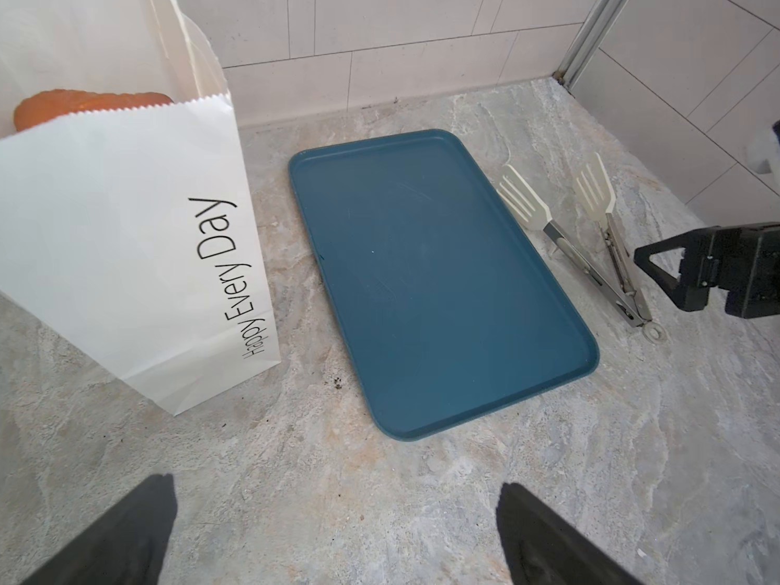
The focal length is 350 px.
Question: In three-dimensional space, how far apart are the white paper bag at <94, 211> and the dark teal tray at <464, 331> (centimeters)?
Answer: Close to 35.5 cm.

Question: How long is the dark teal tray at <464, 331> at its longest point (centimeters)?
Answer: It measures roughly 38.4 cm.

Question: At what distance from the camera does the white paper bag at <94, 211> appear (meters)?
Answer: It's roughly 0.142 m from the lens.

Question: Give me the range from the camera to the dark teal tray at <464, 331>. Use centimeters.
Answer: Close to 39.4 cm.

